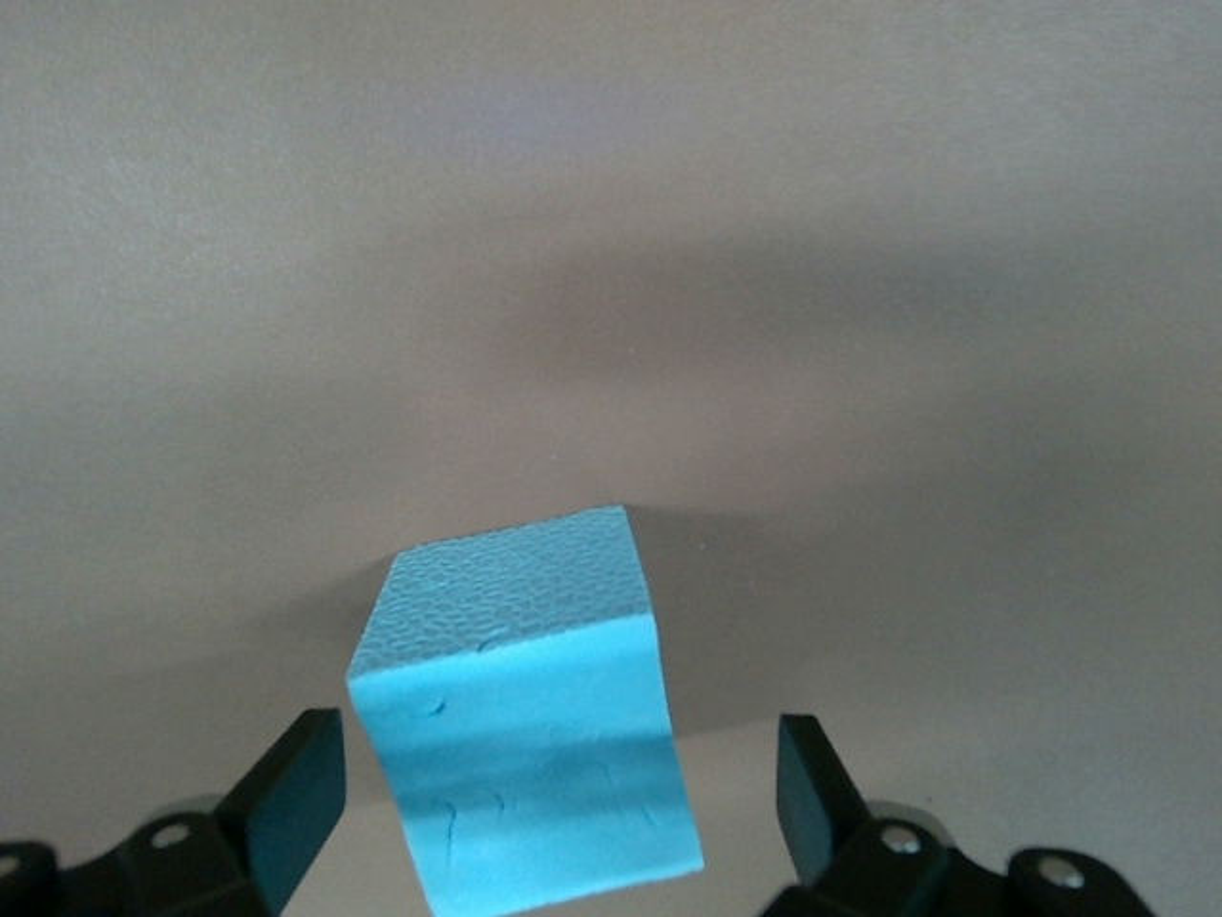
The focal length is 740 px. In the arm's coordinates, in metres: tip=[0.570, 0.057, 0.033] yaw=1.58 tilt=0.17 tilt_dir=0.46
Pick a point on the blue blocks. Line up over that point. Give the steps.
Blue blocks: pixel (520, 736)
Where the gripper would land: (567, 730)
Error right in the picture ≈ -0.009 m
Error up in the picture ≈ 0.012 m
Picture right, in the arm's axes = (cos(yaw), sin(yaw)) = (cos(1.58), sin(1.58)) = (-0.009, 1.000)
Picture up, in the arm's axes = (-sin(yaw), cos(yaw)) = (-1.000, -0.009)
Move = error right × picture right + error up × picture up = -0.009 × (-0.009, 1.000) + 0.012 × (-1.000, -0.009) = (-0.012, -0.009) m
Target = tip + move = (0.570, 0.057) + (-0.012, -0.009) = (0.558, 0.048) m
Length of the move = √((-0.012)² + (-0.009)²) = 0.015 m
Lined up to begin with (within 0.02 m)? 0.015 < 0.02, so yes
